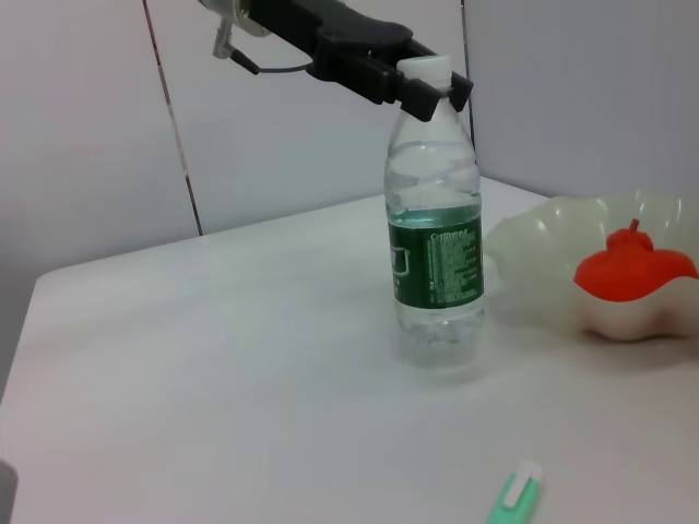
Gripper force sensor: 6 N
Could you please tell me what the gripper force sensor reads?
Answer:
6 N
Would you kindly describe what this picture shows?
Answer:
A black gripper is at the cap of a clear bottle with a green label on a white table, with a pale wavy-edged dish, a red-and-white object and a mint-green tool nearby.
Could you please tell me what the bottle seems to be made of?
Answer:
It seems to be made of clear plastic.
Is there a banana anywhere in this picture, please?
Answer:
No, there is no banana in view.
Can you tell me which is farther away, the spot at 634,273 or the spot at pixel 306,221? Answer in a sentence.
Answer:
My answer is the spot at pixel 306,221.
